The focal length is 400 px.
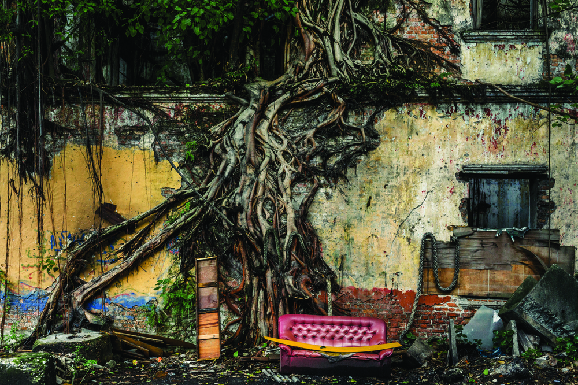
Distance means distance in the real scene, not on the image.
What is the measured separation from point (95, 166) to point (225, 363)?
3534 mm

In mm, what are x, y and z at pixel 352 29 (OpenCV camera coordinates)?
(1002, -2563, 6355)

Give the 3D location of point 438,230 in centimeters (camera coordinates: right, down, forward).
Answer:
(221, 57, 600)

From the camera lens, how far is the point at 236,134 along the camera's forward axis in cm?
614

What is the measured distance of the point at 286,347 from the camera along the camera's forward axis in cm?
482

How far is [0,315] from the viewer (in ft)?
19.9

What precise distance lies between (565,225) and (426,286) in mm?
2169

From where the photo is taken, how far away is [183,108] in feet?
20.6

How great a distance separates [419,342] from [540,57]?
4.55m

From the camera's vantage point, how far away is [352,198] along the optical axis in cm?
607

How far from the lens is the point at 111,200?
20.4ft

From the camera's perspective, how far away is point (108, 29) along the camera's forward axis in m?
6.81

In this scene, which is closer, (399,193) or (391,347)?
(391,347)

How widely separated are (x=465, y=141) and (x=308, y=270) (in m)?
3.01

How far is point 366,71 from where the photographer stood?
20.4 feet

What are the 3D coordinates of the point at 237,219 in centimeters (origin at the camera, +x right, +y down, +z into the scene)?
(-76, 40, 597)

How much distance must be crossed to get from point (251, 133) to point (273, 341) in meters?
2.99

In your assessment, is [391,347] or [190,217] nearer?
[391,347]

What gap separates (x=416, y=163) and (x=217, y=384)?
13.2 feet

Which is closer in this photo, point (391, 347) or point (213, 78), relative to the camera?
point (391, 347)

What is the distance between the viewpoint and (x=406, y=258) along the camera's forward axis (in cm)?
600
